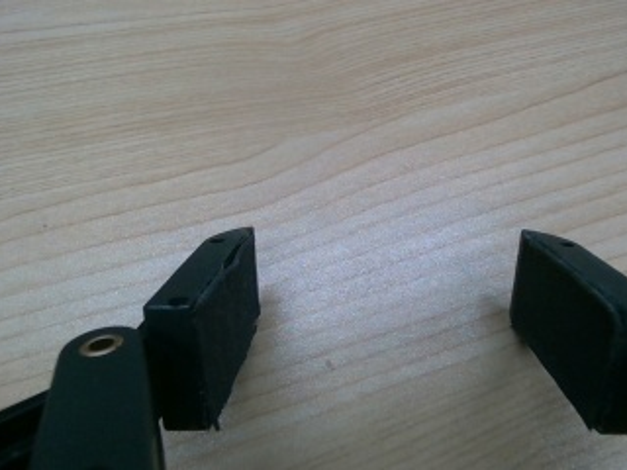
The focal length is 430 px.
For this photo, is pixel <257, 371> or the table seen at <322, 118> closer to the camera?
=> Pixel <257, 371>
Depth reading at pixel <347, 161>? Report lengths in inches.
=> About 5.2 in
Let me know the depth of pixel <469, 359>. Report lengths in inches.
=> About 4.0 in
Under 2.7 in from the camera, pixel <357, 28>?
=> No
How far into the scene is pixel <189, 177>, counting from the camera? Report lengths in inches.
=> About 5.3 in
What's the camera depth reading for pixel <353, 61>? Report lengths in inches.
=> About 6.1 in
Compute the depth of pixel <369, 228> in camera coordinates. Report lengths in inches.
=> About 4.8 in
